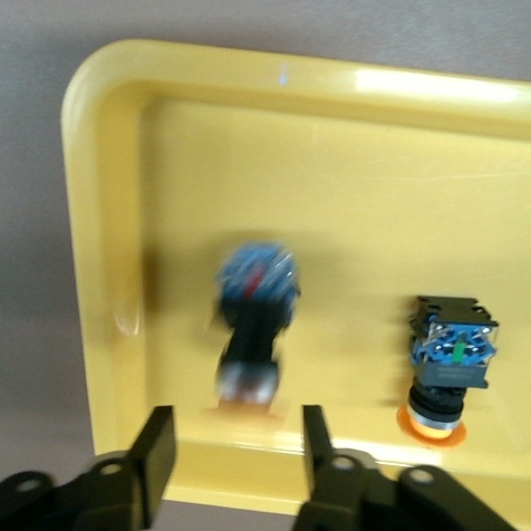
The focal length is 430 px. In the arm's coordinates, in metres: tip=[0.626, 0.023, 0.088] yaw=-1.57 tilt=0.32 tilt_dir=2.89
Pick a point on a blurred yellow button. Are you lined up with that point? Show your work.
Blurred yellow button: pixel (252, 322)
Where the gripper would land: (251, 346)
Offset right in the image: about 0.000 m
Offset up in the image: about 0.012 m
Image right, in the arm's axes = (cos(yaw), sin(yaw)) = (cos(-1.57), sin(-1.57)) = (0.001, -1.000)
Image up, in the arm's axes = (-sin(yaw), cos(yaw)) = (1.000, 0.001)
Move = offset right * image right + offset up * image up = 0.000 * (0.001, -1.000) + 0.012 * (1.000, 0.001) = (0.012, 0.000) m
New position = tip + move = (0.626, 0.023) + (0.012, 0.000) = (0.638, 0.023) m
Length of the move = sqrt(0.012^2 + 0.000^2) = 0.012 m
Lined up (within 0.02 m)? 0.012 < 0.02, so yes
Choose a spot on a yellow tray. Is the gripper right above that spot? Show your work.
Yellow tray: pixel (107, 224)
Where the gripper would land: (251, 346)
Offset right in the image: about -0.071 m
Offset up in the image: about 0.056 m
Image right, in the arm's axes = (cos(yaw), sin(yaw)) = (cos(-1.57), sin(-1.57)) = (0.001, -1.000)
Image up, in the arm's axes = (-sin(yaw), cos(yaw)) = (1.000, 0.001)
Move = offset right * image right + offset up * image up = -0.071 * (0.001, -1.000) + 0.056 * (1.000, 0.001) = (0.056, 0.071) m
New position = tip + move = (0.626, 0.023) + (0.056, 0.071) = (0.682, 0.094) m
Length of the move = sqrt(0.056^2 + 0.071^2) = 0.090 m
Lined up (within 0.02 m)? 0.090 >= 0.02, so no
